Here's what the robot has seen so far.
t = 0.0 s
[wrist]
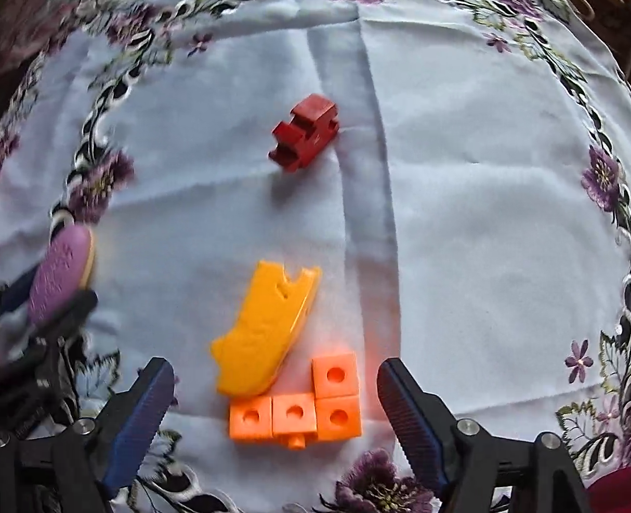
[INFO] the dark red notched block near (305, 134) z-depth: 15.9 cm
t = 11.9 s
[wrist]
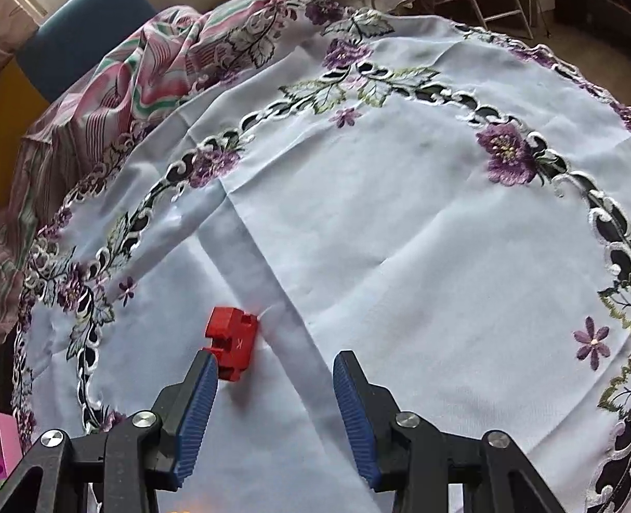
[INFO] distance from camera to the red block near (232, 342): 18.2 cm
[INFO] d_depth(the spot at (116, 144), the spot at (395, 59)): 8.9 cm
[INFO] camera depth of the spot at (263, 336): 20.2 cm
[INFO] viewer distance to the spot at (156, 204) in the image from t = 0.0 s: 18.2 cm
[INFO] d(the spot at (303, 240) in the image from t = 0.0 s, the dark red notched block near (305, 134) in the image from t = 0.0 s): 5.7 cm
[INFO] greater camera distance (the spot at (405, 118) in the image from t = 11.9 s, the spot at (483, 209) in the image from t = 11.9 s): the spot at (405, 118) in the image from t = 11.9 s
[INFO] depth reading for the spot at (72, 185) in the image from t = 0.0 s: 18.9 cm
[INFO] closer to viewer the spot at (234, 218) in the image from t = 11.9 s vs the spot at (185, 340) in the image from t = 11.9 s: the spot at (185, 340) in the image from t = 11.9 s
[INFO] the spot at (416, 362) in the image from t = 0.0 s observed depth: 15.3 cm
